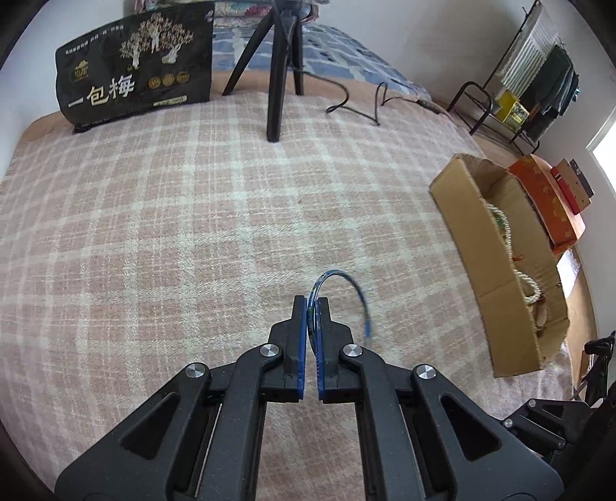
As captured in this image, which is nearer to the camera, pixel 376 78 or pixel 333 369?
pixel 333 369

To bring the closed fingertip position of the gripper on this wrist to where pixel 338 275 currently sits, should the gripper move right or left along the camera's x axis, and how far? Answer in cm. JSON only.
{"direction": "right", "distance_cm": 2.4}

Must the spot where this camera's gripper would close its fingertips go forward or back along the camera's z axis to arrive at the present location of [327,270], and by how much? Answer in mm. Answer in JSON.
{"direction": "forward", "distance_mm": 54}

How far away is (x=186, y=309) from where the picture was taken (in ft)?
0.474

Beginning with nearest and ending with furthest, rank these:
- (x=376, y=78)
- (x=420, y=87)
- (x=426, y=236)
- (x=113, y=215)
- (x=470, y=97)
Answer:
(x=113, y=215)
(x=426, y=236)
(x=376, y=78)
(x=420, y=87)
(x=470, y=97)

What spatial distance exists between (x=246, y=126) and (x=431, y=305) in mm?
276

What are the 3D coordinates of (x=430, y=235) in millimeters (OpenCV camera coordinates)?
(132, -8, 232)

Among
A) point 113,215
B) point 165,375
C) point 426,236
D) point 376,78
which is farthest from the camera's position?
point 376,78

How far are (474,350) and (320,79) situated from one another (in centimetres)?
47.2

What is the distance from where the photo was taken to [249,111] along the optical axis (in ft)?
0.880

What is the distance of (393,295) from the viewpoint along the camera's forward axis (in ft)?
0.613

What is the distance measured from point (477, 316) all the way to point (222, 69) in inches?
22.44

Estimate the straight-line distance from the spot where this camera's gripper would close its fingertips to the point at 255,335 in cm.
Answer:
4.8

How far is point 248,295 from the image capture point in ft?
0.526

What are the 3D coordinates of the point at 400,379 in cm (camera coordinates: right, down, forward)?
(3.2, 4.8, 6.9)

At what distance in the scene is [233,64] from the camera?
380 millimetres

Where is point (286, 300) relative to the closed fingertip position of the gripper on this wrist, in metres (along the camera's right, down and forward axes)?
(-0.015, 0.006, 0.035)

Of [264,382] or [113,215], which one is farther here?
[113,215]

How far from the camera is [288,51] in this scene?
19.8cm

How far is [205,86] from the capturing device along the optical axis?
246 millimetres

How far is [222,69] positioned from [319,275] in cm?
44.0

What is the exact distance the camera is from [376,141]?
0.297 metres

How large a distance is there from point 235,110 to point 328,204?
183 millimetres

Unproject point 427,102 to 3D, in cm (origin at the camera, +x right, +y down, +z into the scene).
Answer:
(30.6, -35.9, 47.4)

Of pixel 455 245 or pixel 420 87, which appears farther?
pixel 420 87

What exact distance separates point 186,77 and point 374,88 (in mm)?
368

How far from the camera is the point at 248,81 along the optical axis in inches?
12.29
